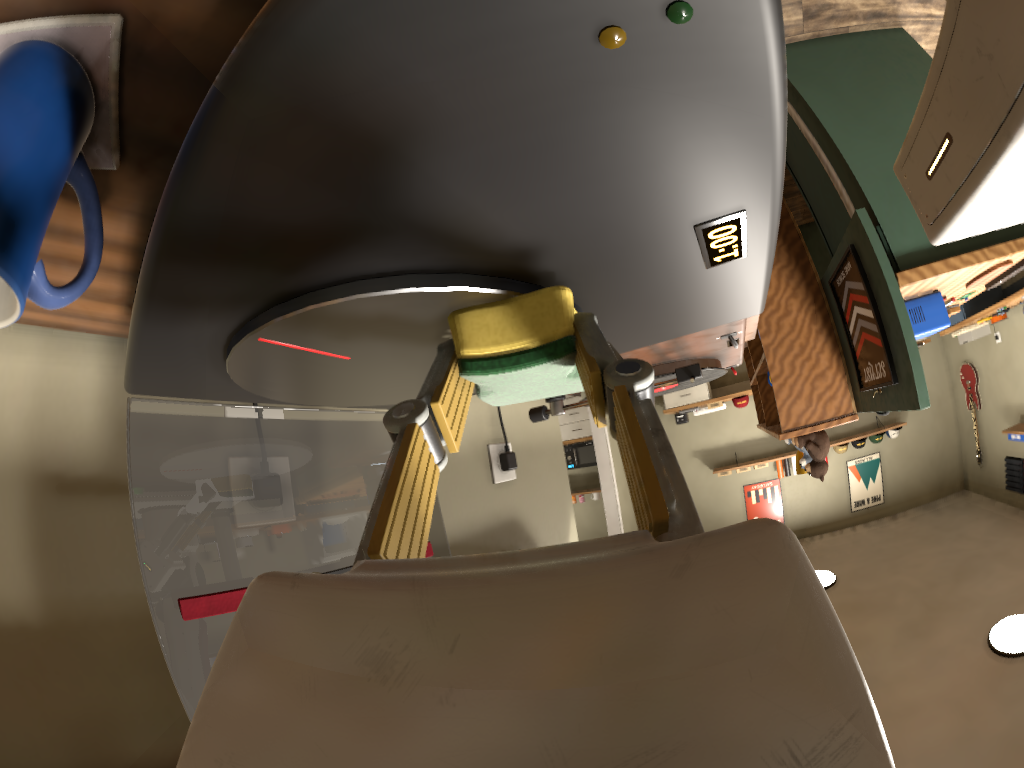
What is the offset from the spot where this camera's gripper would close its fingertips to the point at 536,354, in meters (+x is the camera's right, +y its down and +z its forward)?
(0.006, -0.004, -0.016)

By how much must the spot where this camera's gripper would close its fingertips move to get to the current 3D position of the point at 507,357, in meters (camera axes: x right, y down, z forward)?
(-0.005, -0.003, -0.013)

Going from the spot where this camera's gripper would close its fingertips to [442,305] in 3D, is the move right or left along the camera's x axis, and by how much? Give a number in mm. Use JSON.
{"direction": "left", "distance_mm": 33}

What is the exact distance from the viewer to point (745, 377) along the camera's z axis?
3.623 m

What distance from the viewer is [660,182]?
110 millimetres

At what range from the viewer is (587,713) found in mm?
31

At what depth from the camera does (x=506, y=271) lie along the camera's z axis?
0.528 ft

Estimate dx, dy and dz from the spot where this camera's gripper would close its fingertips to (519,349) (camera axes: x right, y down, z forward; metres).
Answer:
(0.000, -0.006, -0.012)

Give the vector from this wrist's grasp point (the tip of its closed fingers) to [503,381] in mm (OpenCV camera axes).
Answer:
(-7, 7, 4)

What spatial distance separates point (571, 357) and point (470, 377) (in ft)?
0.142

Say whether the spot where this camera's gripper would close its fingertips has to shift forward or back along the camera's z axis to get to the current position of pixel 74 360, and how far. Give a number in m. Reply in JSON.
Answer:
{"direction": "forward", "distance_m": 0.048}

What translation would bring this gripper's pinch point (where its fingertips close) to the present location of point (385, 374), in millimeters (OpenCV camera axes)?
(-88, 2, 79)

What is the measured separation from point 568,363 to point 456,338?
5.0 centimetres

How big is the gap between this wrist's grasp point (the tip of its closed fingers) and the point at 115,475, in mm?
431

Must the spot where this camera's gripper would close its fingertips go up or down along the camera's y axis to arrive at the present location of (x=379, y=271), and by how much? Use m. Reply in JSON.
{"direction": "up", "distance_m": 0.036}

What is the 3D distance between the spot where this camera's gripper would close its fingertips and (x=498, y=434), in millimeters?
687

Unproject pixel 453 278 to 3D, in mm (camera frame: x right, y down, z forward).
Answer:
(-23, -42, 149)

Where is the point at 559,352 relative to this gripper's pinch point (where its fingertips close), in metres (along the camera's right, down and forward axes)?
(0.015, -0.005, -0.018)

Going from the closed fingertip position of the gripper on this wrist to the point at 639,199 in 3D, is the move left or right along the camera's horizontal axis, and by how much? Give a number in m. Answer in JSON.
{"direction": "right", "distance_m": 0.040}

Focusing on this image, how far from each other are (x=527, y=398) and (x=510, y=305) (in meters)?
0.087
